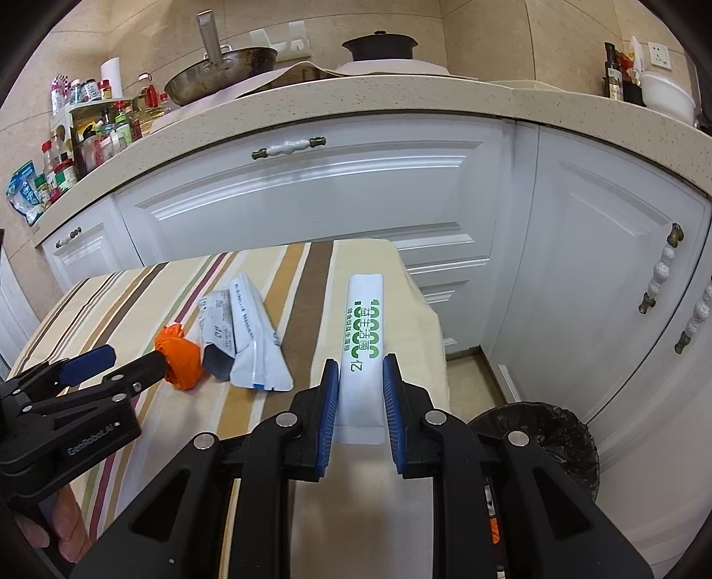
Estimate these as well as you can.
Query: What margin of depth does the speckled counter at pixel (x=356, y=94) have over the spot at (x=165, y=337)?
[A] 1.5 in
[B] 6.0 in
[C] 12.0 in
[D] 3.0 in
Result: B
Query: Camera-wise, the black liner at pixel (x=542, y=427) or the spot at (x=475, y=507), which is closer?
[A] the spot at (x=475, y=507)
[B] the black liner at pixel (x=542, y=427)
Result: A
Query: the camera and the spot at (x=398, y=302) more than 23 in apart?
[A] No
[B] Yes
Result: A
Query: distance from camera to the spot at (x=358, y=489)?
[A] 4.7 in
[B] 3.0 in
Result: A
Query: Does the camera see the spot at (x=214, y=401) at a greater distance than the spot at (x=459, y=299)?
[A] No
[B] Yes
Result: A
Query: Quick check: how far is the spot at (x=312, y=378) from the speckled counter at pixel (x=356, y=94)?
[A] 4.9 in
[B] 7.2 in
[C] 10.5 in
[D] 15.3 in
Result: D
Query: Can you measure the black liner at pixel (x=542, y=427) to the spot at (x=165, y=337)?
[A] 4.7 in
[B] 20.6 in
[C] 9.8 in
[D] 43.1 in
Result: B
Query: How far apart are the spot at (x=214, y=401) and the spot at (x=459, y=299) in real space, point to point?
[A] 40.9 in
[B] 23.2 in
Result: B
